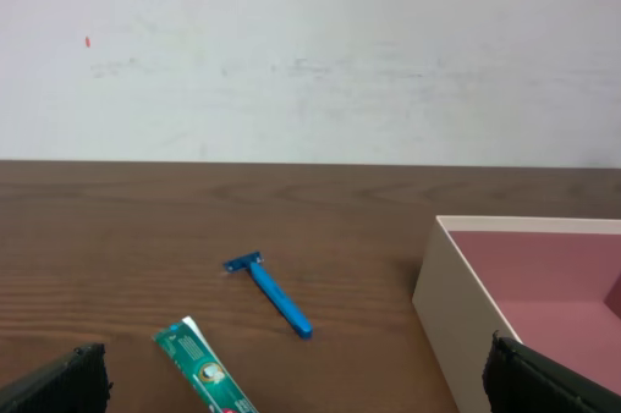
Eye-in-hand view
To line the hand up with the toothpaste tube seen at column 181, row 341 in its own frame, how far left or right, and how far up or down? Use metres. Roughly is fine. left: 0.08, down: 0.14
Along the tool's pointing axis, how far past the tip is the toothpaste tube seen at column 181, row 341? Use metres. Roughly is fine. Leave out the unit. 0.16
